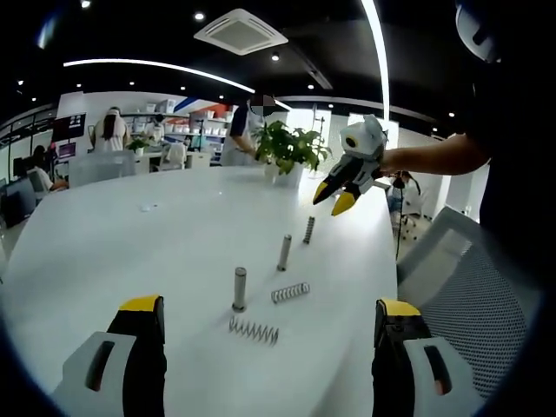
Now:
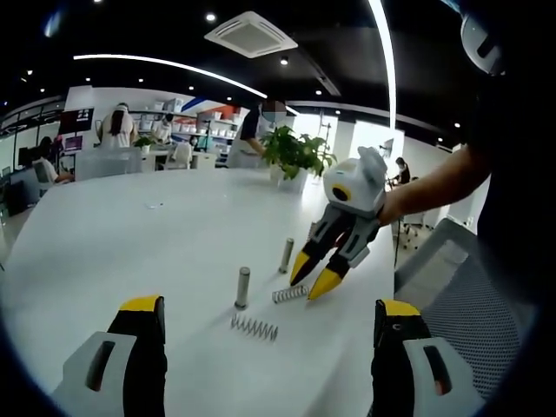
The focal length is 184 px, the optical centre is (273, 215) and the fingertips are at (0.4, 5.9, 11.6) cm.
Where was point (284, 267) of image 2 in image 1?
[282, 264]
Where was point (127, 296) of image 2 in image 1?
[125, 297]
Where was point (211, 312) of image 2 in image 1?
[208, 315]
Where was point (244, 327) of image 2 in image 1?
[243, 330]
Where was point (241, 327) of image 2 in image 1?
[239, 330]
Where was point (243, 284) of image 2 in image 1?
[240, 285]
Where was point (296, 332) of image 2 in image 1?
[297, 332]
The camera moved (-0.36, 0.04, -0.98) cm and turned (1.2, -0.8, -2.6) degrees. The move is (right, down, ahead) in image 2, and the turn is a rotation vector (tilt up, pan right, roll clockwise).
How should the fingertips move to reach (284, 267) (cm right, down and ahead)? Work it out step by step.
Same point in image 1: (282, 264)
Lens distortion: small
Corrected for the turn = (282, 264) rotated by (-1.2, 0.8, 2.6) degrees = (282, 269)
Parallax in x = 282 - 284 = -2 px, too small to triangulate
Depth ~ 28.4 cm
Right of the camera ~ 1.8 cm
Down from the camera ~ 8.2 cm
From the fingertips = (right, down, depth) - fingertips = (1.8, 8.2, 28.4) - (0.4, 5.9, 11.6) = (1.4, 2.3, 16.8) cm
If I closed now, would that point be between the fingertips? no
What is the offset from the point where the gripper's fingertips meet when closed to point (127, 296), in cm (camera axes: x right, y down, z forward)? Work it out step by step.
Same point in image 1: (125, 297)
Lens distortion: too large to triangulate
Depth ~ 15.9 cm
Right of the camera ~ -18.3 cm
Down from the camera ~ 10.2 cm
From the fingertips = (right, down, depth) - fingertips = (-18.3, 10.2, 15.9) - (0.4, 5.9, 11.6) = (-18.7, 4.3, 4.3) cm
If I closed now, would that point be between the fingertips? no
